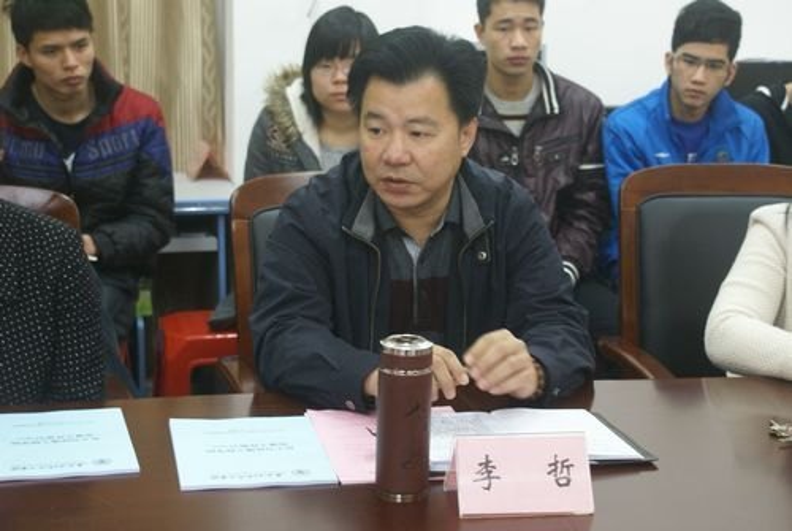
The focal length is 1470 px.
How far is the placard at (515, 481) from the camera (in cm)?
188.4
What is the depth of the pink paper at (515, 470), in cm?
188.4
